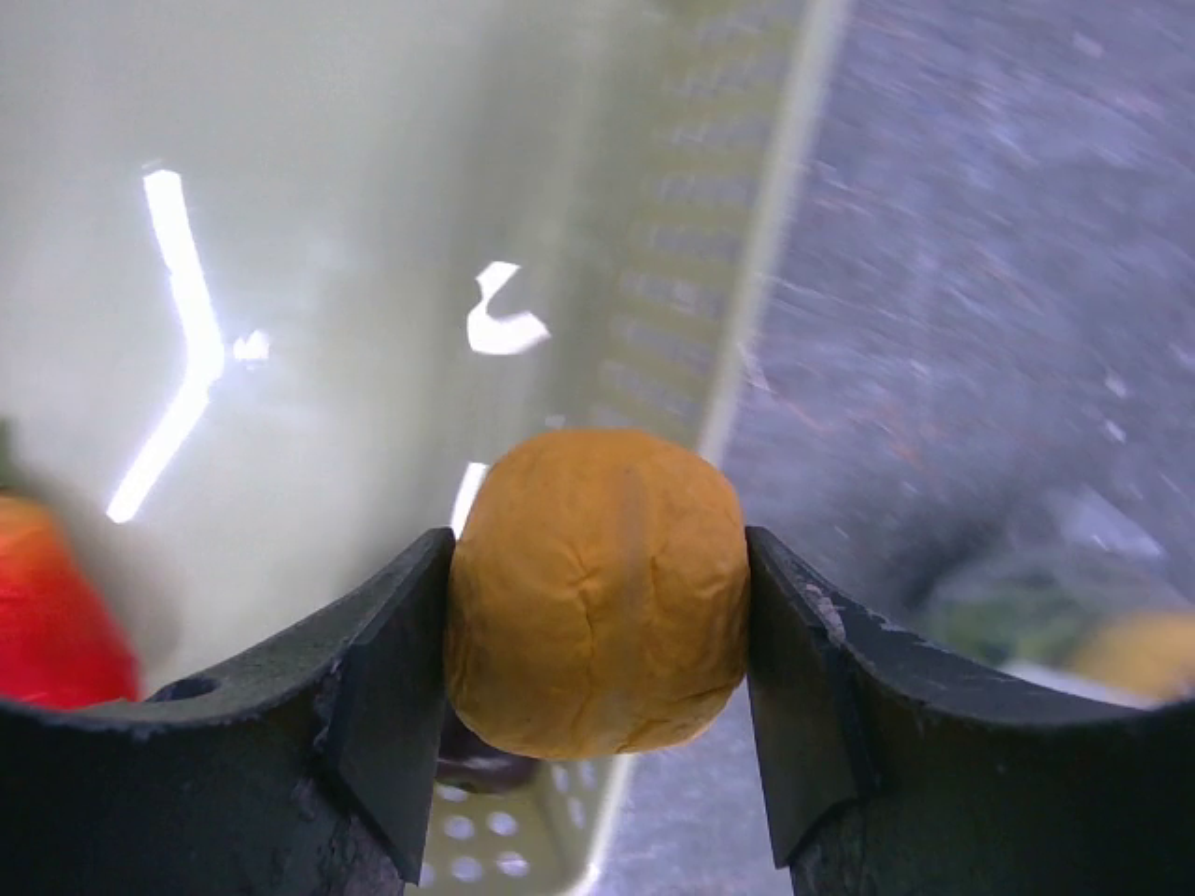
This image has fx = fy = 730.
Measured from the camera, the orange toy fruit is 11.1cm away.
